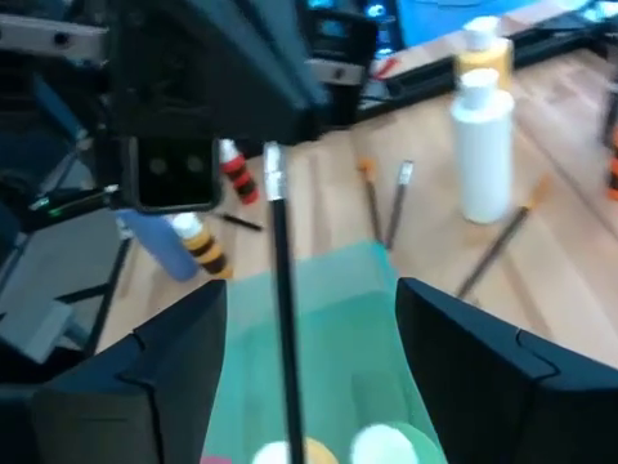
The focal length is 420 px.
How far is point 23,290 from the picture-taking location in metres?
2.032

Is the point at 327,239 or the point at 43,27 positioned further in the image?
the point at 327,239

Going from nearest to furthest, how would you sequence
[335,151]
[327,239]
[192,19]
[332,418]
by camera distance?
[192,19], [332,418], [327,239], [335,151]

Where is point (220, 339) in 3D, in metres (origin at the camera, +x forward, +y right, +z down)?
(0.097, -0.021, 0.025)

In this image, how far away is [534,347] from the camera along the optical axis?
0.238 feet

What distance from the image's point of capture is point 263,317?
1.521 feet

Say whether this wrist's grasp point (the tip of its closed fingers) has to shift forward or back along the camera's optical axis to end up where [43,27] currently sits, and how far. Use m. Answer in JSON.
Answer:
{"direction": "forward", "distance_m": 0.019}

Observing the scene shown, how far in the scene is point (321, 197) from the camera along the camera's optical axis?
0.580m

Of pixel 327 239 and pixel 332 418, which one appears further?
pixel 327 239

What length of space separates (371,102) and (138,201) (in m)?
0.533

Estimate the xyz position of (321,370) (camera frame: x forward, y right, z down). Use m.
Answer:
(0.406, 0.011, 0.133)

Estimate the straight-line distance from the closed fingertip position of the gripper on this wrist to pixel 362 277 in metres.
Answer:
0.327

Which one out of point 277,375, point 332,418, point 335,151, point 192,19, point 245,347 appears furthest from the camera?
point 335,151

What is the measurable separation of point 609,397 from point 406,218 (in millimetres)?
461

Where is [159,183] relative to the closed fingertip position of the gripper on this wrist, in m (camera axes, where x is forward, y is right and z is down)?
(0.087, -0.076, -0.041)

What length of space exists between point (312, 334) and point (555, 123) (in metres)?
0.398

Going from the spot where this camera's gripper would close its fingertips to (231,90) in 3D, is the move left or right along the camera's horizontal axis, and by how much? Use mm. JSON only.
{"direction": "left", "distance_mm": 26}

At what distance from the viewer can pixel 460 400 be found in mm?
80

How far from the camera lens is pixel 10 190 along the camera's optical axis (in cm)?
71.2

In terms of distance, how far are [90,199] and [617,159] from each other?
78.3cm

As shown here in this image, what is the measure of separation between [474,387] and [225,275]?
47.7 cm

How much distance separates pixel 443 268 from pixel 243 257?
0.248m

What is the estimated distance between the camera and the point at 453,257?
44.7 centimetres

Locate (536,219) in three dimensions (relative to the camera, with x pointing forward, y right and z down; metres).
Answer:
(0.447, 0.234, -0.013)

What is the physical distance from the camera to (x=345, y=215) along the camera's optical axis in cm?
54.0

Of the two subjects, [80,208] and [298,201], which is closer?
[298,201]

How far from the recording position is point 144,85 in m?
0.140
